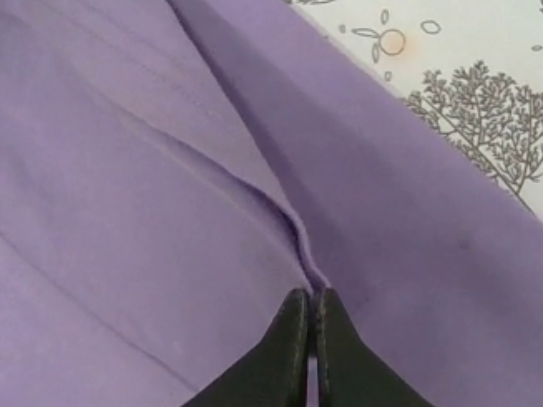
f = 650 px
The estimated distance from the spot at pixel [249, 210] to the fabric at [37, 147] is 8.5 cm.
The estimated distance from the spot at pixel [489, 45] to the spot at pixel [457, 19] is 1.4 cm.
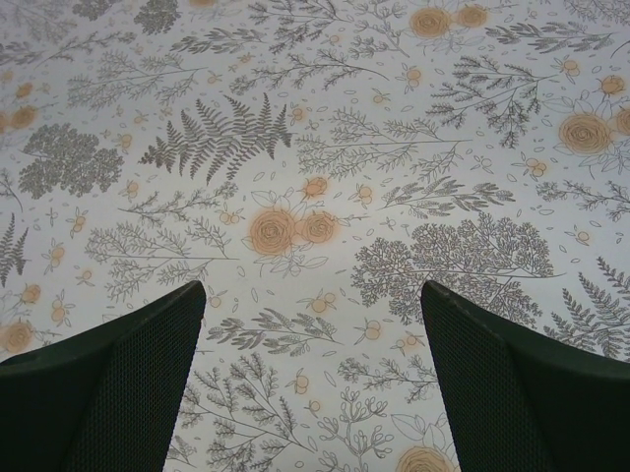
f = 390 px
The estimated distance from the spot at pixel [305, 77] to the floral cloth at [315, 147] is 8.3 cm.
The estimated distance from the spot at pixel [421, 214] to the spot at pixel [554, 163] is 11.9 cm.
